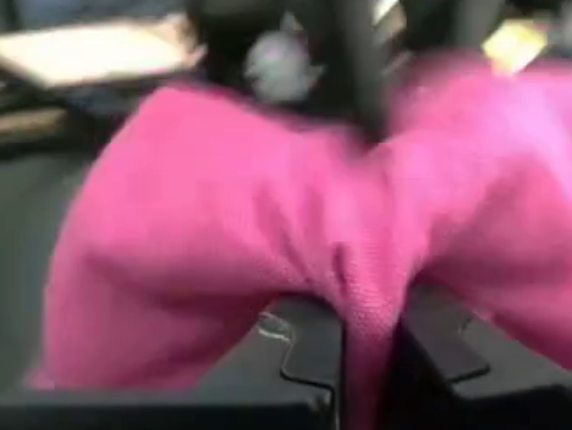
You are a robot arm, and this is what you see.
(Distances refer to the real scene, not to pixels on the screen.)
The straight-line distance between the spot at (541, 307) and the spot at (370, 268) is 1.7 inches.
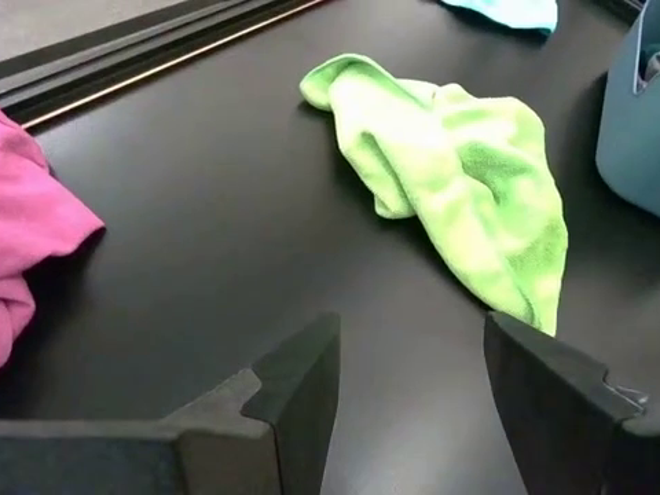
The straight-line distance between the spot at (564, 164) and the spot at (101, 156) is 15.9 inches.
